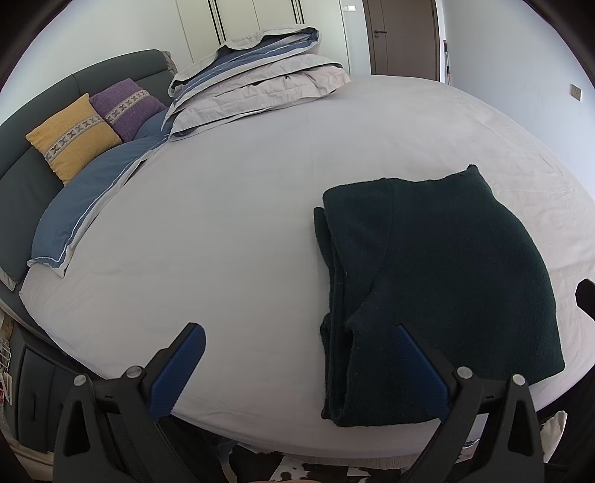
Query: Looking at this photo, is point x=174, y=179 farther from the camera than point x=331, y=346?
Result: Yes
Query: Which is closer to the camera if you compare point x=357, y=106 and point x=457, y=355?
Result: Point x=457, y=355
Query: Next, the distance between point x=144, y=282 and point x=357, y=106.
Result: ~27.2 inches
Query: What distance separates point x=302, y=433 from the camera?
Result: ~5.2 inches
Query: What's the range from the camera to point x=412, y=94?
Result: ~25.5 inches
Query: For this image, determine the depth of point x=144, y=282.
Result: ~10.2 inches
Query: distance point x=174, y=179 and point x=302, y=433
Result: ~20.9 inches
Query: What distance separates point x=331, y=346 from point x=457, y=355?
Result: ~4.0 inches
